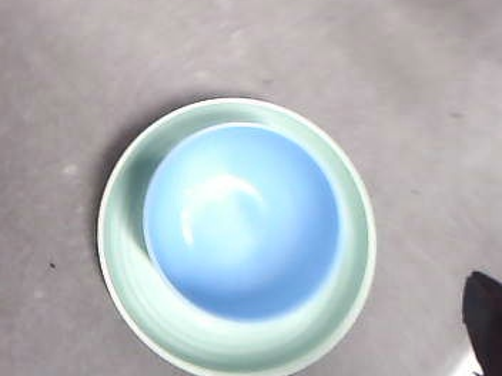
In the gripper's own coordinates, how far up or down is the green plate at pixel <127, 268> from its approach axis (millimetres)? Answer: Down by 170 millimetres
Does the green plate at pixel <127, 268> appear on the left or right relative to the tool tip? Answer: Left
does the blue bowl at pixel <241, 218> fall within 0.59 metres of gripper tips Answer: Yes
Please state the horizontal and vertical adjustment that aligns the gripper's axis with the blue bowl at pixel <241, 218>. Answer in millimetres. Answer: Right by 9 millimetres; down by 150 millimetres
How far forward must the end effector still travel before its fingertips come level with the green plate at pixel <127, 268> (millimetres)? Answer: Approx. 284 millimetres
